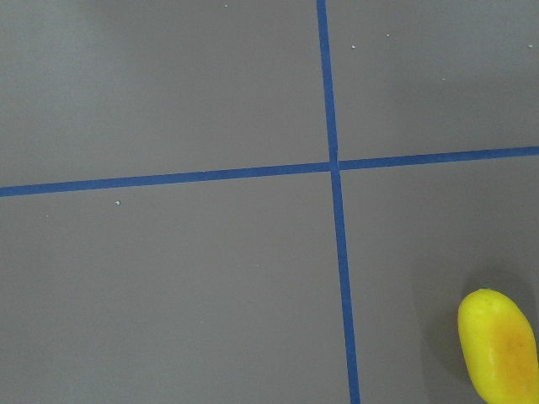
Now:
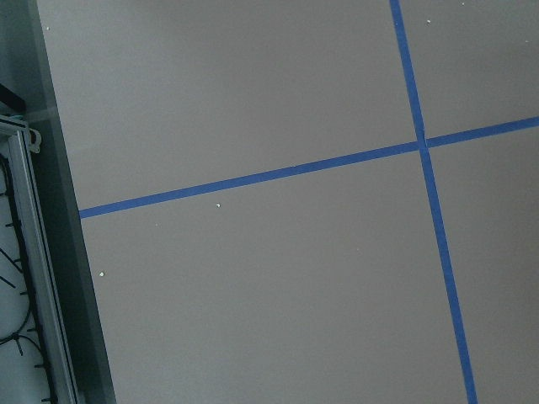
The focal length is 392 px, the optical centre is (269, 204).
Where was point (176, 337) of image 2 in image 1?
[50, 343]
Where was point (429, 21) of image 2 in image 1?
[353, 47]
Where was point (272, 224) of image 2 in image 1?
[173, 229]
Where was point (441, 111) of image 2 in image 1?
[356, 135]
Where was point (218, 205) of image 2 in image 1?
[117, 203]
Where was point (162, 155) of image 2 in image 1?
[64, 142]
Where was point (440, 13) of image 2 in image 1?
[365, 41]
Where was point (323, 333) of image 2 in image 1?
[212, 353]
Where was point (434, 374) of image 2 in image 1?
out of view
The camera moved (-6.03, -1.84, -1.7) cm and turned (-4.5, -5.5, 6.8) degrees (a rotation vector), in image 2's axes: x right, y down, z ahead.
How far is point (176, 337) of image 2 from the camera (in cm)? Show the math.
In image 1: (50, 343)
Lens distortion: small
Corrected for the turn = (50, 343) rotated by (4.5, 5.5, -6.8) degrees = (116, 325)
Disparity in x = 116 - 176 = -60 px
Pixels from centre = 116 - 269 = -153 px
Depth = (focal length · move right - pixels from centre · move ahead) / disparity = (392 · (-6.03) - (-153) · (-1.7)) / (-60) = (-2363.76 - 260.1) / (-60) = -2623.86 / (-60) = 43.7 cm
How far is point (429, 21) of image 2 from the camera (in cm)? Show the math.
In image 1: (353, 47)
Lens distortion: small
Corrected for the turn = (353, 47) rotated by (4.5, 5.5, -6.8) degrees = (375, -6)
Disparity in x = 375 - 429 = -54 px
Pixels from centre = 375 - 269 = 106 px
Depth = (focal length · move right - pixels from centre · move ahead) / disparity = (392 · (-6.03) - 106 · (-1.7)) / (-54) = (-2363.76 - (-180.2)) / (-54) = -2183.56 / (-54) = 40.4 cm
